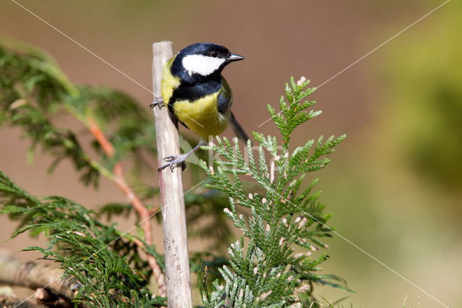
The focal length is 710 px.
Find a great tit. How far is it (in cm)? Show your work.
Location: (198, 93)
Edges: (184, 167), (200, 43)
Apparent span = √((200 - 184)² + (167 - 43)²) = 125 px
True span ≈ 6.6 cm
Distance from the camera = focal length · true span / apparent span = 710 · 6.6 / 125 = 37.5 cm
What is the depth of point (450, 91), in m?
0.43
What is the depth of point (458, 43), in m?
0.43
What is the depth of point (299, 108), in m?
0.25
